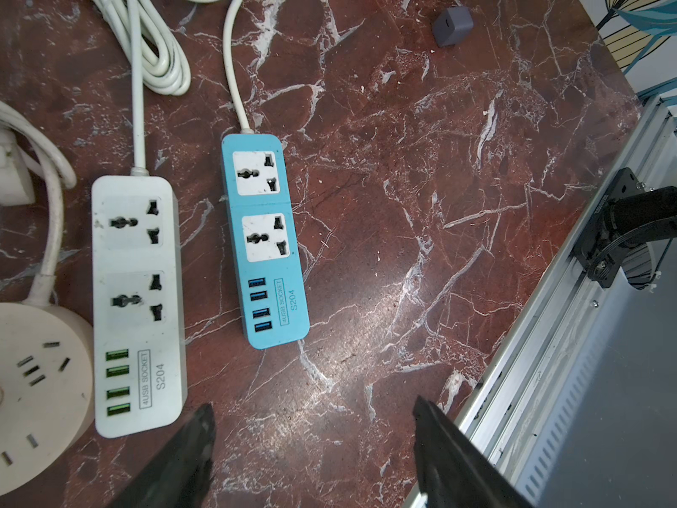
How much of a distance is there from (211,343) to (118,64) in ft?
0.752

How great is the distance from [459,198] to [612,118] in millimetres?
385

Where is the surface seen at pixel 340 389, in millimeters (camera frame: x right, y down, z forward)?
(1, 115, 259)

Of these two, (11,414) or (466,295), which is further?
(466,295)

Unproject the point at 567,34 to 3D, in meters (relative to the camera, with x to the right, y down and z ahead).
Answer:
(0.373, -0.337, 0.498)

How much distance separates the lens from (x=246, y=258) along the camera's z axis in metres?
0.213

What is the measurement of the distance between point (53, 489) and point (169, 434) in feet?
0.233

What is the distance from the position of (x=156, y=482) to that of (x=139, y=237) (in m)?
0.169

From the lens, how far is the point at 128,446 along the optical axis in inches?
7.49

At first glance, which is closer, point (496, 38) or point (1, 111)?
point (1, 111)

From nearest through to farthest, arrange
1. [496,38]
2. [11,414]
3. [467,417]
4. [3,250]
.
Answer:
[11,414]
[3,250]
[467,417]
[496,38]

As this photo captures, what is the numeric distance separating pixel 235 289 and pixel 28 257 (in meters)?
0.142

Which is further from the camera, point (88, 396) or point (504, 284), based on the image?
point (504, 284)

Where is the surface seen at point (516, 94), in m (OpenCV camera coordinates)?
(0.249, -0.211, 0.422)

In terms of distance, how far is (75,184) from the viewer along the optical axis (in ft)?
0.596

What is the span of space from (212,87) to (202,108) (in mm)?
22

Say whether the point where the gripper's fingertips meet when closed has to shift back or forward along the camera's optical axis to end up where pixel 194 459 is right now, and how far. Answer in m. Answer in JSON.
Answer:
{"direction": "back", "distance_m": 0.021}

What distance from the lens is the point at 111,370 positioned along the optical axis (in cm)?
16.9

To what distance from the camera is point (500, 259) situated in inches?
14.30

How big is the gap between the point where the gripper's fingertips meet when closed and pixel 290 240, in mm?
150

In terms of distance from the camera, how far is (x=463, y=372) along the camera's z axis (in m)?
0.316

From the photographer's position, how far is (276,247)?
0.733 feet

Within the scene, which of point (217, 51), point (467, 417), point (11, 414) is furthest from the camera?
point (467, 417)

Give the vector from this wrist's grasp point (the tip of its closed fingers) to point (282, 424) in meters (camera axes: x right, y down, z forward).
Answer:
(-0.040, 0.083, 0.140)

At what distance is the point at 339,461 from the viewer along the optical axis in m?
0.250

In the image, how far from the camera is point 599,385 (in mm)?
392

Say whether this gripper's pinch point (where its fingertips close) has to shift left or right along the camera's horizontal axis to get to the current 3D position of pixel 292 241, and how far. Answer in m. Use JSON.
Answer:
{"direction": "left", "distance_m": 0.030}
